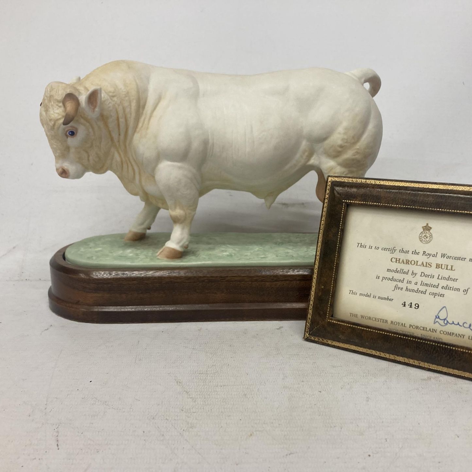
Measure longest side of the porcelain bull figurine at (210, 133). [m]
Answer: 0.268 metres
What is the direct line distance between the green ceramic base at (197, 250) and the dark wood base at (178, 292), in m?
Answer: 0.051 metres
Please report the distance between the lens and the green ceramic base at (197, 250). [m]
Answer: 0.472 metres
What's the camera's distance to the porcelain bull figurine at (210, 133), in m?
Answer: 0.440 metres
